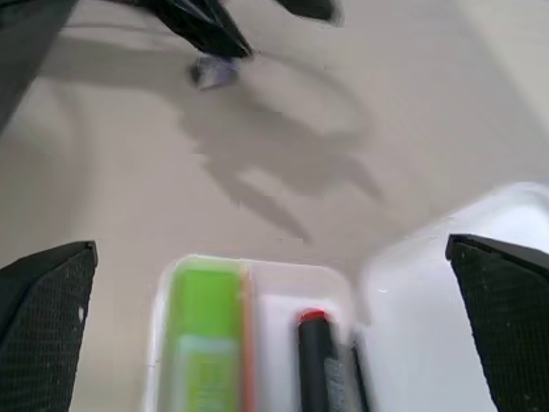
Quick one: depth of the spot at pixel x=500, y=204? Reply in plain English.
The z-distance from the camera to the spot at pixel x=500, y=204 is 20.6cm.
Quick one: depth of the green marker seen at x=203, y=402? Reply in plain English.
The z-distance from the camera to the green marker seen at x=203, y=402 is 18.3cm.
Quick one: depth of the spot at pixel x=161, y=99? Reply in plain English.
The z-distance from the camera to the spot at pixel x=161, y=99 is 33.4cm.
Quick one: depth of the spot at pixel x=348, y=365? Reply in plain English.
The z-distance from the camera to the spot at pixel x=348, y=365 is 22.6cm.
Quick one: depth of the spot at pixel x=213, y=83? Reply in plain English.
The z-distance from the camera to the spot at pixel x=213, y=83 is 35.7cm.
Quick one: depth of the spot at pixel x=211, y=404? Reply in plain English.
The z-distance from the camera to the spot at pixel x=211, y=404 is 18.3cm.
